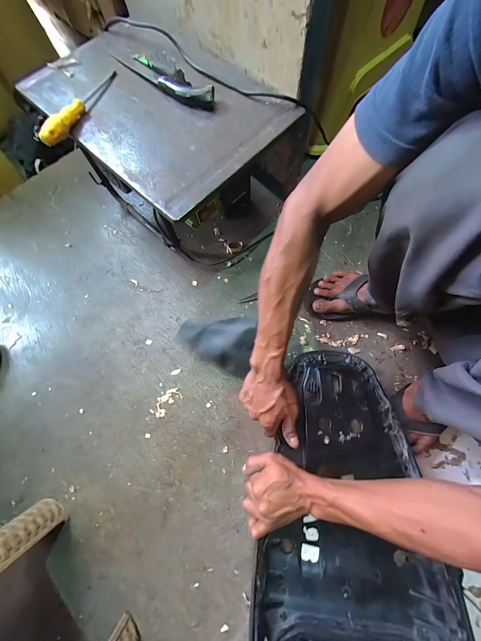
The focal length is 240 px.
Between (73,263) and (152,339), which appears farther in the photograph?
(73,263)

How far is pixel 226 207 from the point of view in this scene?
617mm

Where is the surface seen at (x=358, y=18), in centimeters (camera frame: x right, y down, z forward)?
(23.9, -61.3, 47.9)

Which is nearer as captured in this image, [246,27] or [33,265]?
[246,27]

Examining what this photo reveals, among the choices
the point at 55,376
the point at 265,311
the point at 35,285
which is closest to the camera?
the point at 265,311

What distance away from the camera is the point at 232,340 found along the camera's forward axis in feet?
1.626

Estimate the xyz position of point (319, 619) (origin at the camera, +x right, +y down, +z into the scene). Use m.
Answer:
(0.118, 0.450, 0.354)

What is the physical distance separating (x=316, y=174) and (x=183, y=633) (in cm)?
76.5

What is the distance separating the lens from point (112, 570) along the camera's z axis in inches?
17.28

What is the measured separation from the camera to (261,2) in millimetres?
357

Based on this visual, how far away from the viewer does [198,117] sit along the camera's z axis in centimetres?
43.1

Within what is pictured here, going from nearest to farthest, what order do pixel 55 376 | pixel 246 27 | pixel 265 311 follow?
pixel 265 311 → pixel 246 27 → pixel 55 376

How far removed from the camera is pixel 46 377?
0.550 m

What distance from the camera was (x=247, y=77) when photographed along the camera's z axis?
1.466 feet

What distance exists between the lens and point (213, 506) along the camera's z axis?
0.470 meters

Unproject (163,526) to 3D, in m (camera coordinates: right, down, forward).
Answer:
(-0.150, 0.401, 0.460)

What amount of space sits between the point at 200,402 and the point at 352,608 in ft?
1.319

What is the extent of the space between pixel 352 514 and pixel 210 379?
0.335 meters

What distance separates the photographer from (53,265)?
25.18 inches

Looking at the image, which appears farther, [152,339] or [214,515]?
[152,339]

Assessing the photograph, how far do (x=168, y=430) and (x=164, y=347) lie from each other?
0.600 feet

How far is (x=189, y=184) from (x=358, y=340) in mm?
483

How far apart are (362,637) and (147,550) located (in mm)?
369
